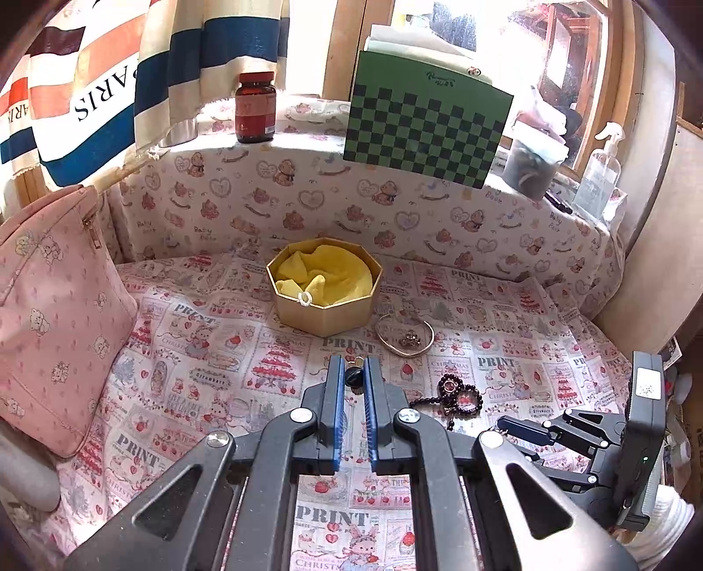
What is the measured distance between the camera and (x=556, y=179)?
384 mm

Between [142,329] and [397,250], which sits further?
[397,250]

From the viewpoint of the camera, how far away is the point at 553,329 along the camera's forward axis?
0.329 metres

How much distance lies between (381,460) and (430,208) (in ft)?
1.112

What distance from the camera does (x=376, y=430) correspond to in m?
0.073

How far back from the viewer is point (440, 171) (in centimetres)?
28.2

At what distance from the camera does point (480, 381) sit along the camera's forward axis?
10.18 inches

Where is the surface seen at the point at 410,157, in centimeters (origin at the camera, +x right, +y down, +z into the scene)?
(6.8, -15.4, 27.3)

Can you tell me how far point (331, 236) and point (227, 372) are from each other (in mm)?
240

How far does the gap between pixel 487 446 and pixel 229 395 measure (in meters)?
0.218

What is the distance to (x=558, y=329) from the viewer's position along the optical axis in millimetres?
324

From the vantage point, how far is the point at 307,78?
14.33 inches

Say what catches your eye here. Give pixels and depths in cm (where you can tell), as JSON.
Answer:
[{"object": "printed cloth", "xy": [184, 351], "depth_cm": 23.4}, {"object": "pink bag", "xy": [57, 316]}, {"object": "small white ring", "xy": [305, 298]}, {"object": "small dark earring", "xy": [354, 377], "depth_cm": 12.1}]

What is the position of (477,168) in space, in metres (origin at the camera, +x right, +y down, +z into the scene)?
(0.152, -0.150, 0.271)

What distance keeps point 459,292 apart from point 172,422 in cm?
38.3

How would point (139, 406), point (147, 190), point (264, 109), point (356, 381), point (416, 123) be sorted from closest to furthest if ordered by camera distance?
point (356, 381), point (139, 406), point (416, 123), point (264, 109), point (147, 190)

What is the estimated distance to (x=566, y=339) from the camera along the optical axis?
308mm

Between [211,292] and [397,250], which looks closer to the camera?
[211,292]
